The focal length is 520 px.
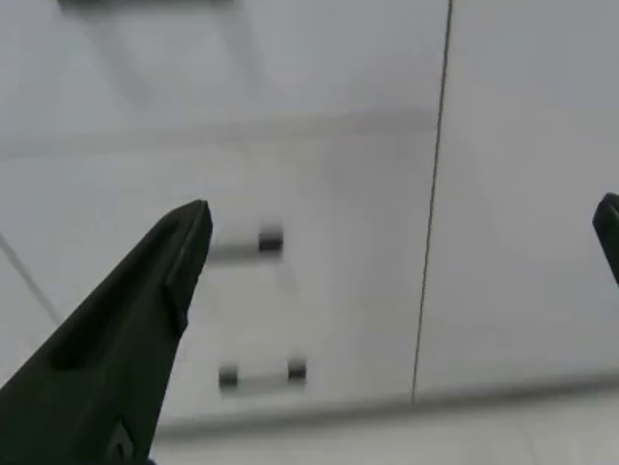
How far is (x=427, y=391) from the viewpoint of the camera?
67.8 centimetres

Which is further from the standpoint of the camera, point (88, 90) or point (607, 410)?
point (607, 410)

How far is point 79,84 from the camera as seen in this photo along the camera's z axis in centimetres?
38.3

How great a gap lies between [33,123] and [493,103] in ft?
1.121

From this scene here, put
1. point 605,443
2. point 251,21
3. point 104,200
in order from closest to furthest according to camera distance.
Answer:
point 251,21, point 104,200, point 605,443

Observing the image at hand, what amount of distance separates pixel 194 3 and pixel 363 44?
0.111 m

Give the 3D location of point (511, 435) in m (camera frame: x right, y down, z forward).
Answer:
(0.289, 0.293, 0.706)

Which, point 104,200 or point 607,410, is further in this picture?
point 607,410

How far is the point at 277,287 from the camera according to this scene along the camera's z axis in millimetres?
521

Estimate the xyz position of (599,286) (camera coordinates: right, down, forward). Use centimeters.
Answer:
(31.9, 5.9, 53.5)

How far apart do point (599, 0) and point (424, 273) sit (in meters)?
0.279

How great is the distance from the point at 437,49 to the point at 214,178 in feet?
0.660

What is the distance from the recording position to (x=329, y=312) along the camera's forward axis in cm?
54.9

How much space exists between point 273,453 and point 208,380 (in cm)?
17.5

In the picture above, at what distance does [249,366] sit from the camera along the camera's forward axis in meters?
0.615

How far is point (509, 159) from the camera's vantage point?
420mm

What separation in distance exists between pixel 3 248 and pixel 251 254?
21.7 cm

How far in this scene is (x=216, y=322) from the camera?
0.558 m

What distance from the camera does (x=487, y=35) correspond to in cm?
34.9

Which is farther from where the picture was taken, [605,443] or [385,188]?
[605,443]

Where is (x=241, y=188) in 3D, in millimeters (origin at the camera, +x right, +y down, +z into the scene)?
(-55, -36, 440)

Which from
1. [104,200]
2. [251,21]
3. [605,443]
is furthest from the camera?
[605,443]

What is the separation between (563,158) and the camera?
0.419m
